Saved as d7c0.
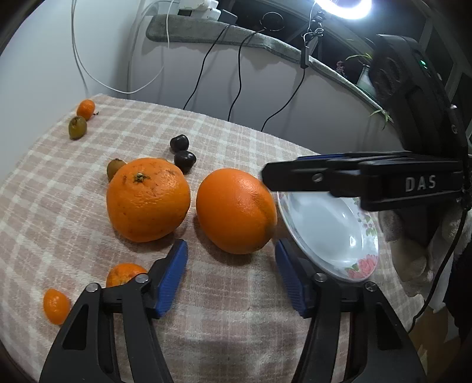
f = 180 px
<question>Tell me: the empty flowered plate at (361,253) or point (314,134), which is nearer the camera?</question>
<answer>The empty flowered plate at (361,253), I think.</answer>
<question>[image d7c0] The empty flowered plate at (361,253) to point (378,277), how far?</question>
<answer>I get 7.6 cm.</answer>
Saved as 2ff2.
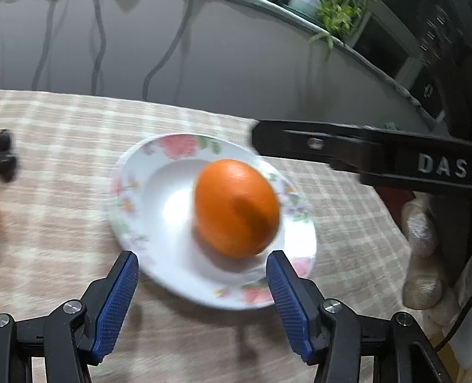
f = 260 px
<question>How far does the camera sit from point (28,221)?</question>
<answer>Approximately 15.4 cm.</answer>
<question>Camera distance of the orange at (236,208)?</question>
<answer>Its depth is about 18.3 cm.</answer>
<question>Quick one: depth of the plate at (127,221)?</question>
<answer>I'd estimate 16.9 cm.</answer>
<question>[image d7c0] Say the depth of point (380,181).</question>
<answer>Point (380,181) sits about 6.1 cm away.</answer>
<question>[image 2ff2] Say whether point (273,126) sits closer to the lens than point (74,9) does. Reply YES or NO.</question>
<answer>YES</answer>
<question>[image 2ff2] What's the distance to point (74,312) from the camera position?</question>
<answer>About 6.7 cm from the camera.</answer>
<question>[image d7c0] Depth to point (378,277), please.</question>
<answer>Roughly 19.4 cm.</answer>
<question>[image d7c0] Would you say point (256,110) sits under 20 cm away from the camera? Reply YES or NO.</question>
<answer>NO</answer>
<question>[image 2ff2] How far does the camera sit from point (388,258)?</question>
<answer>32.4 cm from the camera.</answer>
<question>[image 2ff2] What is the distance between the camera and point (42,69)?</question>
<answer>Close to 37.0 cm.</answer>
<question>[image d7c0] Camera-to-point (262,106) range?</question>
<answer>Point (262,106) sits about 47.4 cm away.</answer>
